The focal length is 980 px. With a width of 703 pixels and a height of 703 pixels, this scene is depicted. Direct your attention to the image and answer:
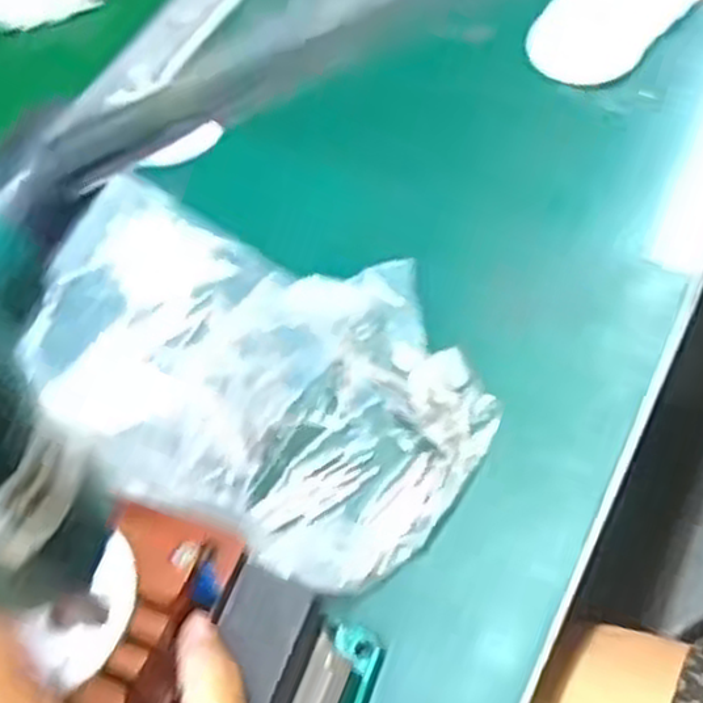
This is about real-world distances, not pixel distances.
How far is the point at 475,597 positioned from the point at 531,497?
0.179 feet

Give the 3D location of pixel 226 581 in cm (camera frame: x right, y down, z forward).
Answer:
(-4.4, 8.2, 35.4)

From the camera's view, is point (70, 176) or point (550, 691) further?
point (550, 691)

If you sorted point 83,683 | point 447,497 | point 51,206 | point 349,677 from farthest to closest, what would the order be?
1. point 447,497
2. point 349,677
3. point 83,683
4. point 51,206

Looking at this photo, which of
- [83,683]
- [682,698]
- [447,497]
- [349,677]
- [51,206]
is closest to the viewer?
[51,206]

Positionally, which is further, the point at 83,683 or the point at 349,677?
the point at 349,677

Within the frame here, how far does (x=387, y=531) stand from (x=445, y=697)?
0.238 feet

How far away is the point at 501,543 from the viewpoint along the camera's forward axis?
435mm

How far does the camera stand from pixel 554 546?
42.6cm

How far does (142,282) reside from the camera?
0.518m

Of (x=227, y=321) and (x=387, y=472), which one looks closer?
(x=387, y=472)

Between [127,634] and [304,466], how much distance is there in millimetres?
150

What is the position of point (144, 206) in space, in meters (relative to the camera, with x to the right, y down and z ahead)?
(-0.109, -0.077, 0.533)

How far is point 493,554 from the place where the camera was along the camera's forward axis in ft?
1.420

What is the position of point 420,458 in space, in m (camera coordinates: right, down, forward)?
(0.032, 0.049, 0.449)

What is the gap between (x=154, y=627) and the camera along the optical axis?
314 millimetres

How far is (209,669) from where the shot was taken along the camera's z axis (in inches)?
12.60

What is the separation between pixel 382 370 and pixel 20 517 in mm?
276

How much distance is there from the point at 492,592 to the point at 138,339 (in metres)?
0.217

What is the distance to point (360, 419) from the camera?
1.518ft

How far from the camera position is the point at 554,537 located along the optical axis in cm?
42.9

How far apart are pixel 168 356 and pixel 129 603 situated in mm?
188

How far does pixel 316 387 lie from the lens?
1.541 ft
